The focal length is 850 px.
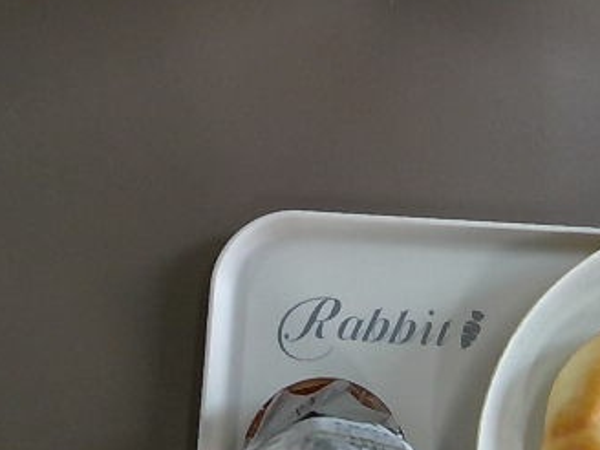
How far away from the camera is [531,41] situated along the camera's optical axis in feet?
1.259

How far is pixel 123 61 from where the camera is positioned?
38.5cm

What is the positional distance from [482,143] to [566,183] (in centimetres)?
4.0

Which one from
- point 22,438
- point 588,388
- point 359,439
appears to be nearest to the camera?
point 359,439

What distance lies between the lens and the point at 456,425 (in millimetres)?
359

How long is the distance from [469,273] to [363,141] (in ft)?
0.244

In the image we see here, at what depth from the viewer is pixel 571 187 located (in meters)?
0.374

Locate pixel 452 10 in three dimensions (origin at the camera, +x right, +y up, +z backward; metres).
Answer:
(0.070, 0.099, -0.386)

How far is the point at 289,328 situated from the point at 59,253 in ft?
0.351

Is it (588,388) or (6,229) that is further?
(6,229)

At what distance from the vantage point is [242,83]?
15.07 inches

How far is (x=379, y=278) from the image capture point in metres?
0.368

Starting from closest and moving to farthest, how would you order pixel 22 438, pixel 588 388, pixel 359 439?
pixel 359 439 → pixel 588 388 → pixel 22 438

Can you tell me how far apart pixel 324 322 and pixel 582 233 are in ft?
0.380

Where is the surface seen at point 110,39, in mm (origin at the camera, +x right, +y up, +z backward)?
(-87, 86, -386)

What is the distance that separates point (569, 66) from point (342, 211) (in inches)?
4.80

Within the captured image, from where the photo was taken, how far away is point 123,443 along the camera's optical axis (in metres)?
0.361

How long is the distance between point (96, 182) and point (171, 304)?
0.065 meters

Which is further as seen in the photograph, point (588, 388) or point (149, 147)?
point (149, 147)

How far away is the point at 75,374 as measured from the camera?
0.365 m

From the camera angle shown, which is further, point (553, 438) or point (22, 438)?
point (22, 438)

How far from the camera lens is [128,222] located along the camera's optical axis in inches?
14.74

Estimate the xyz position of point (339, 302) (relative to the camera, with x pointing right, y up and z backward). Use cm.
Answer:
(1.7, -3.4, -36.7)
